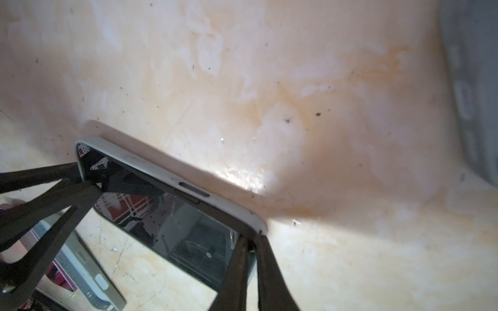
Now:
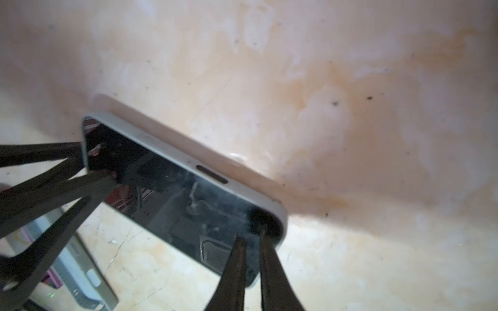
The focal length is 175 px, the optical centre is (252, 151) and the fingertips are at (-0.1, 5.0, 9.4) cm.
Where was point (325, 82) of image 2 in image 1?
[276, 101]
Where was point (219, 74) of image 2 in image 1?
[182, 97]
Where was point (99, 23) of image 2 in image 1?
[75, 55]
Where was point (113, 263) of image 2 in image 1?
[117, 268]
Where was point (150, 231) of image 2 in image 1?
[142, 240]
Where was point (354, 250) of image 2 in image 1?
[324, 256]
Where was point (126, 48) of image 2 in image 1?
[100, 77]
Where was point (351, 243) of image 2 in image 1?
[320, 250]
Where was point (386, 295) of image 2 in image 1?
[359, 299]
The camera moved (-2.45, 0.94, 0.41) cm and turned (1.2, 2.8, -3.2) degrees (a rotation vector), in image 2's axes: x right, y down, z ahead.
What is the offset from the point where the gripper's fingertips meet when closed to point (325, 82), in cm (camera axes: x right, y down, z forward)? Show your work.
Match in image 1: (276, 101)
Lens distortion: small
Corrected for the turn = (276, 101) rotated by (-1.2, -2.8, 3.2) degrees = (270, 106)
Parallax in x = 270 - 325 = -55 px
Pixels from centre = 270 - 252 = 18 px
Depth = (focal length * move right - pixels from centre * move ahead) / parallax = (175 * (-2.45) - 18 * 0.41) / (-55) = (-428.75 - 7.38) / (-55) = -436.13 / (-55) = 7.9 cm
Right of the camera = (x - centre x) * depth / focal length = (325 - 252) * 7.9 / 175 = 3.3 cm
Down from the camera = (y - centre y) * depth / focal length = (82 - 151) * 7.9 / 175 = -3.1 cm
Offset = (right, down, depth) - fingertips = (3.3, -3.1, 7.9) - (-0.1, 5.0, 9.4) = (3.4, -8.1, -1.5) cm
Is that point where the fingertips would close? no
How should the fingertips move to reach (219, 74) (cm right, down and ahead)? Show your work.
Match in image 1: (182, 97)
Lens distortion: small
Corrected for the turn = (182, 97) rotated by (-1.2, -2.8, 3.2) degrees = (175, 96)
Parallax in x = 175 - 219 = -44 px
Pixels from centre = 175 - 252 = -77 px
Depth = (focal length * move right - pixels from centre * move ahead) / parallax = (175 * (-2.45) - (-77) * 0.41) / (-44) = (-428.75 - (-31.57)) / (-44) = -397.18 / (-44) = 9.0 cm
Right of the camera ≈ -1.7 cm
Down from the camera ≈ -3.7 cm
Offset = (right, down, depth) - fingertips = (-1.7, -3.7, 9.0) - (-0.1, 5.0, 9.4) = (-1.6, -8.7, -0.4) cm
Is that point where the fingertips would close? no
